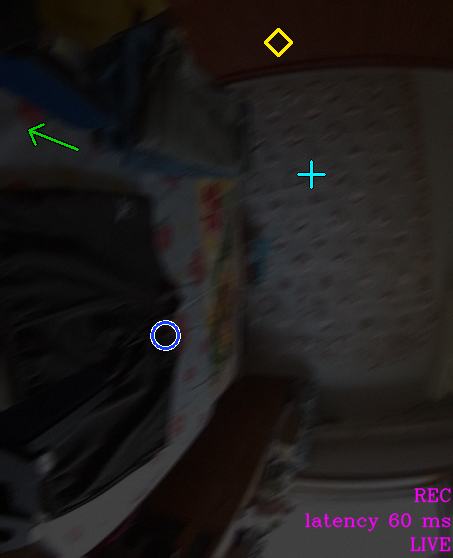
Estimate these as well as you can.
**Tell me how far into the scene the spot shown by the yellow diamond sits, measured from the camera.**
820mm

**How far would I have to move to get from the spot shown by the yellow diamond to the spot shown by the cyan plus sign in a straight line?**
1212mm

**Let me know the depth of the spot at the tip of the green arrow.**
196mm

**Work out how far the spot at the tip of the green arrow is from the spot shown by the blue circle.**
320mm

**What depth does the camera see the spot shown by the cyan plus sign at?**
1955mm

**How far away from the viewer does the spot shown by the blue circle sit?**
414mm

